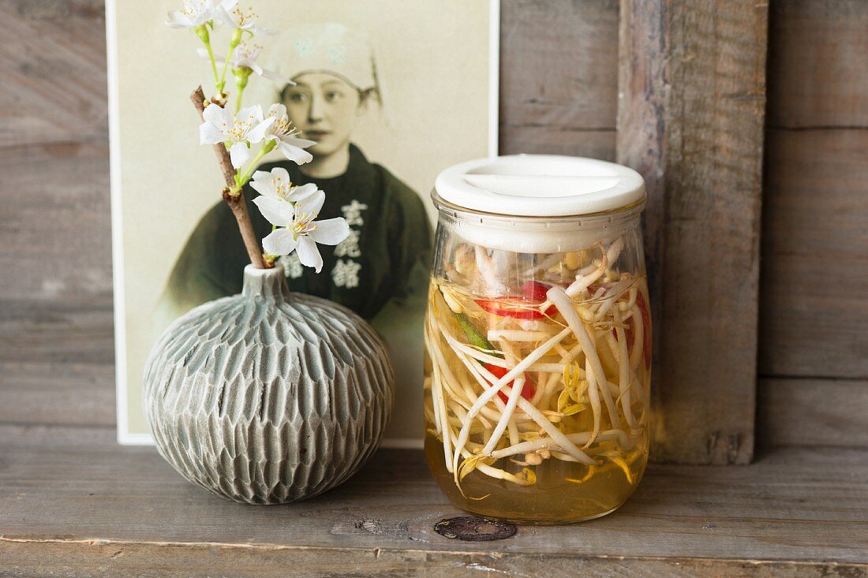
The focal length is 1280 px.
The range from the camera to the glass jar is 44.0 cm.
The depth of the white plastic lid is 45.6 cm.
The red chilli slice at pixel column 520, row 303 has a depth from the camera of 44.0 cm.
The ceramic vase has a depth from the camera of 45.2 cm.
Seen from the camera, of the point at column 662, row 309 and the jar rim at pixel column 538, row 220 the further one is the point at column 662, row 309.
